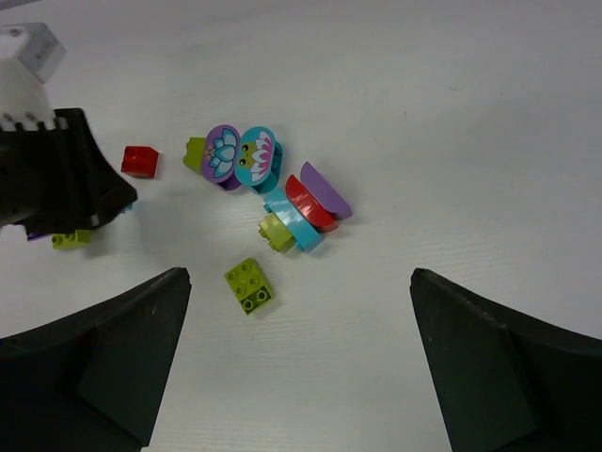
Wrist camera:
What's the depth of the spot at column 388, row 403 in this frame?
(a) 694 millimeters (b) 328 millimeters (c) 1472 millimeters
b
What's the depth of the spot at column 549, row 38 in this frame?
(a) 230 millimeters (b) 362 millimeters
b
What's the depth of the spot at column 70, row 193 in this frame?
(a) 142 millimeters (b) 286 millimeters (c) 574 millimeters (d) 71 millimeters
b
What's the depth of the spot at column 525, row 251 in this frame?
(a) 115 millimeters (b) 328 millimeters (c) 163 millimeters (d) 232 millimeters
b
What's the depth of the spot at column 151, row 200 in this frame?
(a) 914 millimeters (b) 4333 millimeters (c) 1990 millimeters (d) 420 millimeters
d
